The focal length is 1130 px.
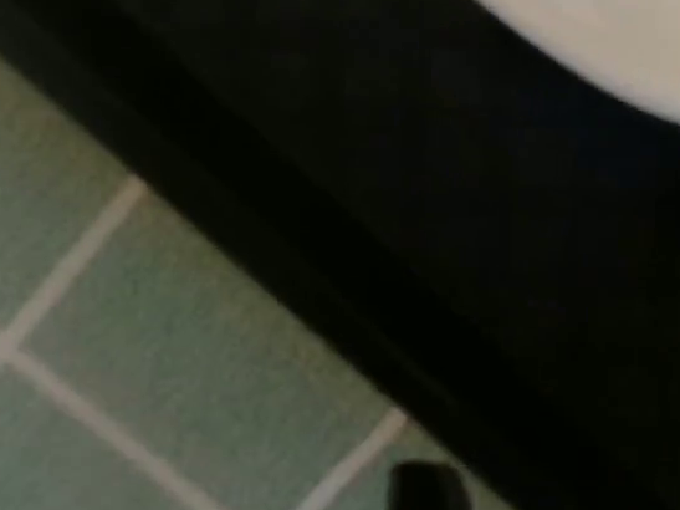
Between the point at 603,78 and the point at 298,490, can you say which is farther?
the point at 298,490

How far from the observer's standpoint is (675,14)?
114mm

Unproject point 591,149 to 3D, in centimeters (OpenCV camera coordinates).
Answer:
(2.9, -1.2, 13.0)

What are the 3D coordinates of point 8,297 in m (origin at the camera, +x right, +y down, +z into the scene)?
(-0.043, 0.006, 0.145)

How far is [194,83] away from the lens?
13.0 cm

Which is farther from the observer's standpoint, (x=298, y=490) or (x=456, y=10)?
(x=298, y=490)

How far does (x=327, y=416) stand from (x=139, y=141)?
44 mm

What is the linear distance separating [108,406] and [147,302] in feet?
0.052

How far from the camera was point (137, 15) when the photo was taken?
0.421 ft

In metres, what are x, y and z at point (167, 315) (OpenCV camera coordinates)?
(-0.022, 0.008, 0.145)

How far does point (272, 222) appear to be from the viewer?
0.442 ft

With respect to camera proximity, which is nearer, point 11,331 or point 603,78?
point 603,78

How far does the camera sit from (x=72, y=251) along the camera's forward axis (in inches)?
5.62

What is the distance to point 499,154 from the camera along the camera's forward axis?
13.1cm

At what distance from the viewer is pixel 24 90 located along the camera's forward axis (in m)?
0.136

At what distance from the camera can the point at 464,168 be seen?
132 millimetres

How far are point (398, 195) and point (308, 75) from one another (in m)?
0.018

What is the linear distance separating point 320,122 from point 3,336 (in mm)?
52

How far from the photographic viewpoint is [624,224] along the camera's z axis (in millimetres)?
133

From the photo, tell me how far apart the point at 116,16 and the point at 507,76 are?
4.5 cm
